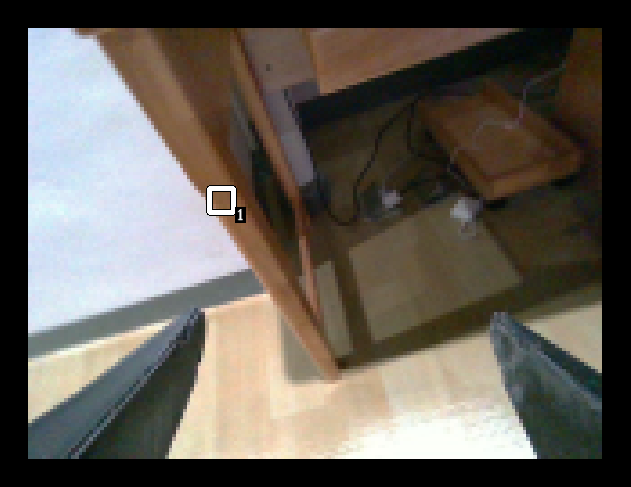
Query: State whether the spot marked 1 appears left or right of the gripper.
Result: Left
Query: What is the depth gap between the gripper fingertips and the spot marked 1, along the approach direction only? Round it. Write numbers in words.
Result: Twenty-five centimetres
